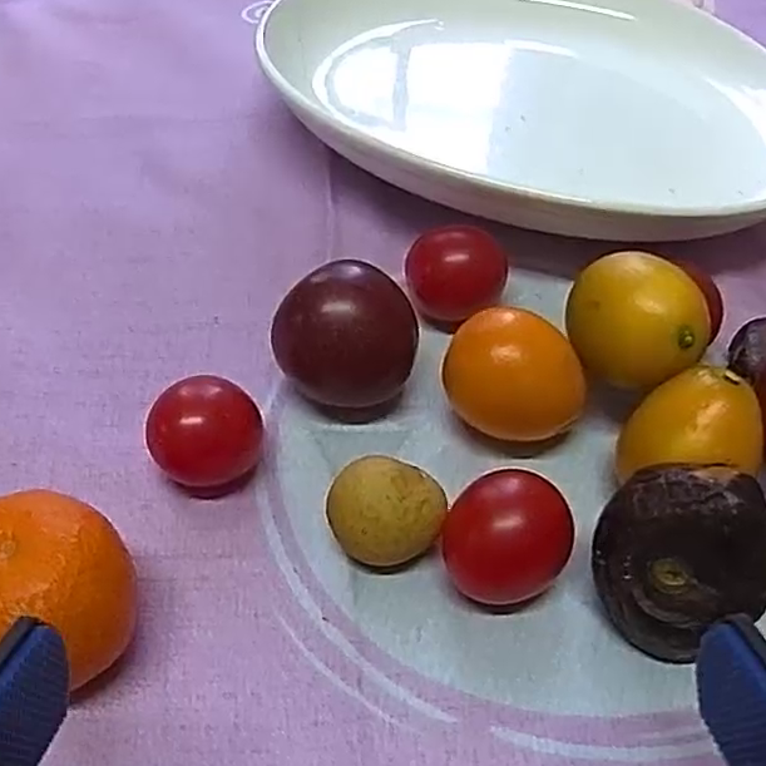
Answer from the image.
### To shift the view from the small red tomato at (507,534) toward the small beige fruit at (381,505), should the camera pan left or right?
left

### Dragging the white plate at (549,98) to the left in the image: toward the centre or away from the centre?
toward the centre

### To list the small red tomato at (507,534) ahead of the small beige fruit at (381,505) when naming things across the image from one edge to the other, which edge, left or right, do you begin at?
right

